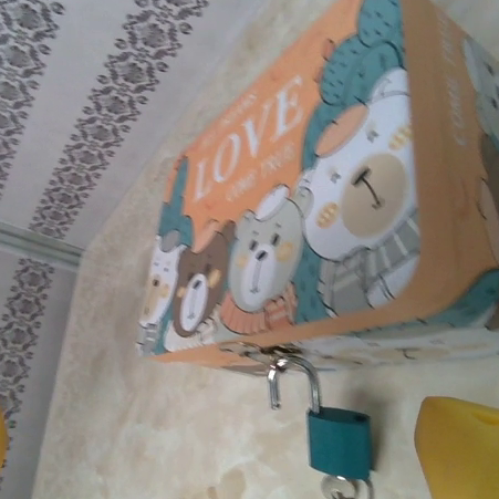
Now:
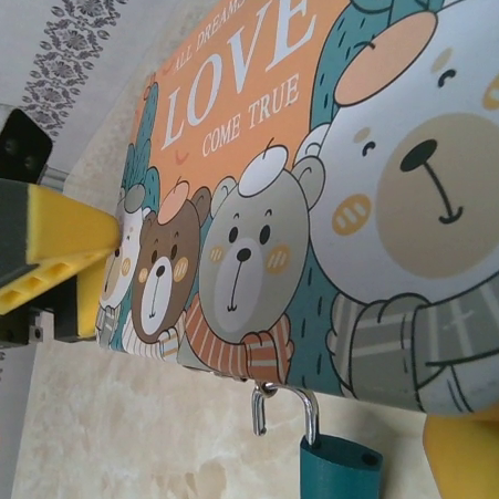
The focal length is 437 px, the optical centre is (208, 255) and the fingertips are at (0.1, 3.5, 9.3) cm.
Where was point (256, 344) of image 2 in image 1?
[273, 306]
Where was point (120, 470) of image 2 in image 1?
out of view
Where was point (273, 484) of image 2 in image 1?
[287, 472]
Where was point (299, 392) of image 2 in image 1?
[304, 372]
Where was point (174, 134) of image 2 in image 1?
[203, 190]
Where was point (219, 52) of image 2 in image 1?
[237, 132]
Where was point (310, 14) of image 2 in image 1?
[298, 107]
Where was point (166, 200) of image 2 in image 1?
[199, 236]
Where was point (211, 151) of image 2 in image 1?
[234, 196]
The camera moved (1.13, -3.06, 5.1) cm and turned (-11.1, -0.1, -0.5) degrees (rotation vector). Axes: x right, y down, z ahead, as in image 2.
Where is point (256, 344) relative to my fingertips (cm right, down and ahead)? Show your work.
Same point in image 1: (273, 306)
Lens distortion: small
With the camera's turn undone = (273, 306) rotated by (11.1, 0.1, 0.5) degrees = (273, 222)
Disparity in y = 222 - 344 = -122 px
Pixels from centre = 222 - 255 = -33 px
Depth = (focal length · move down - pixels from centre · move ahead) / disparity = (437 · (-3.06) - (-33) · 5.1) / (-122) = (-1337.22 - (-168.3)) / (-122) = -1168.92 / (-122) = 9.6 cm
Right of the camera = (x - centre x) · depth / focal length = (256 - 208) · 9.6 / 437 = 1.1 cm
Down from the camera = (y - centre y) · depth / focal length = (344 - 255) · 9.6 / 437 = 2.0 cm
From the fingertips = (right, down, depth) - fingertips = (1.1, 2.0, 9.6) - (0.1, 3.5, 9.3) = (1.0, -1.5, 0.3) cm
Between the fingers? maybe
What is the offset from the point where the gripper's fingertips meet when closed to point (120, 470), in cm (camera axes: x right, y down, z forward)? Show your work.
Same point in image 1: out of view, so can't triangulate
Estimated depth ≈ 31.4 cm
Right of the camera ≈ -6.4 cm
Down from the camera ≈ 15.6 cm
From the fingertips = (right, down, depth) - fingertips = (-6.4, 15.6, 31.4) - (0.1, 3.5, 9.3) = (-6.5, 12.1, 22.1) cm
Between the fingers? no
